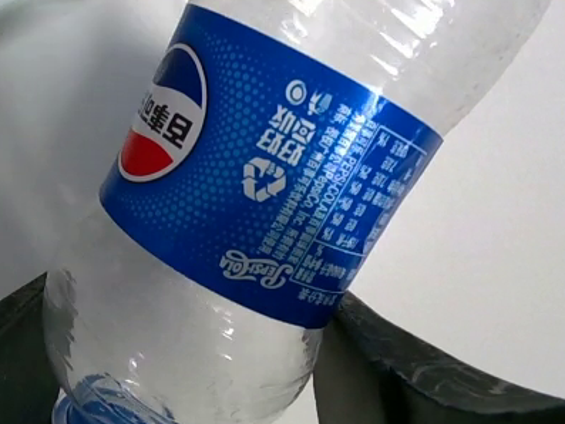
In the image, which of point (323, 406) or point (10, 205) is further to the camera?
point (10, 205)

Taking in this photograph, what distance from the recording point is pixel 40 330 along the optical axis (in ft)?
0.372

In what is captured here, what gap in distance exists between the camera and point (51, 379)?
120mm

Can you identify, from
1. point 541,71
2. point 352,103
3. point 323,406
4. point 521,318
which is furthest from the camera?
point 521,318

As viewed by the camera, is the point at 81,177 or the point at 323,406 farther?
the point at 81,177

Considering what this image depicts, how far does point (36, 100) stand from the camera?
0.514ft

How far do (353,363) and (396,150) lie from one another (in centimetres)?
3.9

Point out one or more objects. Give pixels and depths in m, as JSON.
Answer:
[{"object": "blue-labelled bottle", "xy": [276, 175], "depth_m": 0.099}]

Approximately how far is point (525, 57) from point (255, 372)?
16.4 centimetres

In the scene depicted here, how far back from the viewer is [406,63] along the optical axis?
0.100 meters

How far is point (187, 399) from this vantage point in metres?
0.106

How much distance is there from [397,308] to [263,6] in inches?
5.99

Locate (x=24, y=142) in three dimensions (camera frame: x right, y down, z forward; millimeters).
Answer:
(-77, -21, 158)

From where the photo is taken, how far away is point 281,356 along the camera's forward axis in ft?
0.361

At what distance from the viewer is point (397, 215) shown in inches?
8.30

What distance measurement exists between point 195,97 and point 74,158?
8.1 cm

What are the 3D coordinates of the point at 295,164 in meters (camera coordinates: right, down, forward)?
(0.002, -0.008, 0.099)

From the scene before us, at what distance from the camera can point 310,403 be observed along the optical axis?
0.218 m
